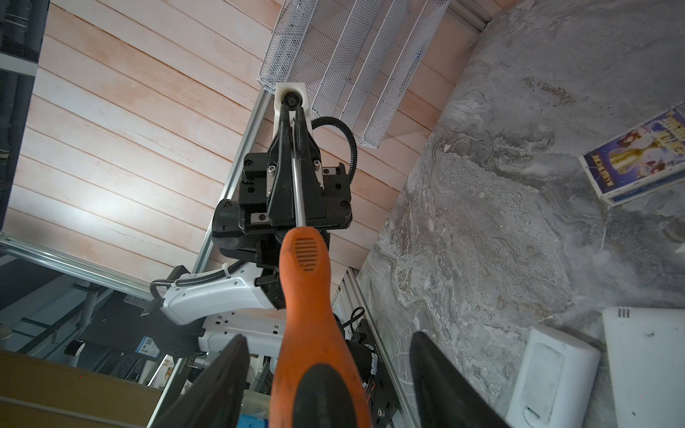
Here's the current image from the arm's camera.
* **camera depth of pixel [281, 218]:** 19.1cm.
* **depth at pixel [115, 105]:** 59.9cm.
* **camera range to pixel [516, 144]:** 37.2cm.
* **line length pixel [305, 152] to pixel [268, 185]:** 5.8cm.
